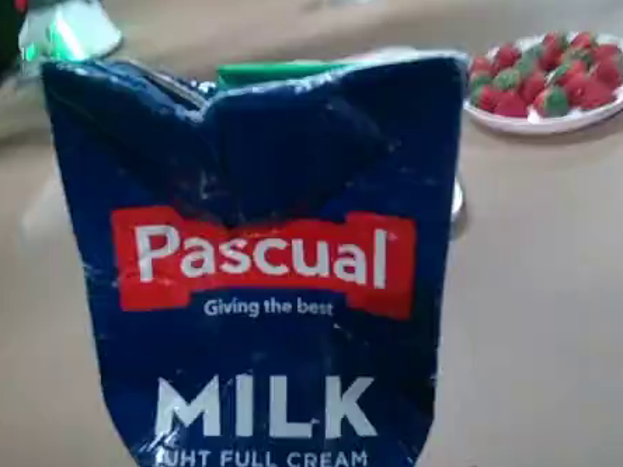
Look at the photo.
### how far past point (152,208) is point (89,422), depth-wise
approximately 331 mm

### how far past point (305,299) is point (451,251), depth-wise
approximately 367 mm

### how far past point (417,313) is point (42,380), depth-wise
approximately 377 mm

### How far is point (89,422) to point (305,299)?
approximately 395 mm

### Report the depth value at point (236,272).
approximately 82 mm

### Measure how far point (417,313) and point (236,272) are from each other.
approximately 28 mm

